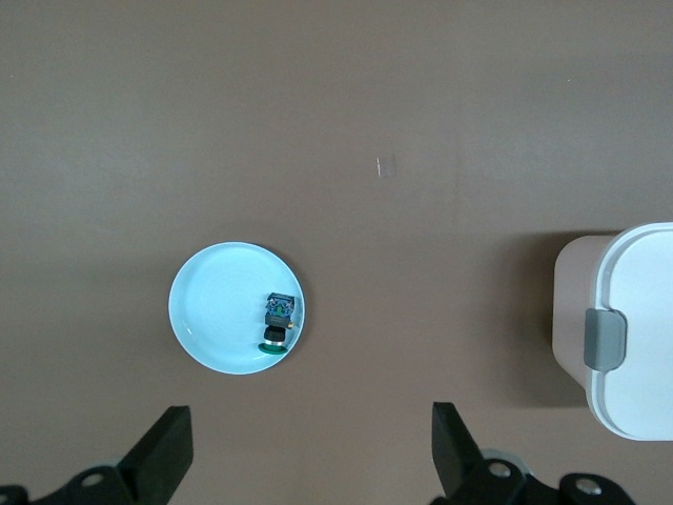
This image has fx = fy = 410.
1. Would point column 36, row 220 be more than 0.7 meters from the camera in this shot? Format: JSON
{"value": false}
2. What distance is point column 120, row 255 from the camera at? Report lengths in m. A rough figure will do. Format: JSON
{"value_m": 0.56}
3. Point column 598, row 180 is how far from point column 11, row 270? Report lengths in m. A rough figure will do. Format: JSON
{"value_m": 0.82}
4. From where this photo was taken, how far away is point column 350, row 38? Report lengths in m. A rough figure will do. Format: JSON
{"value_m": 0.52}
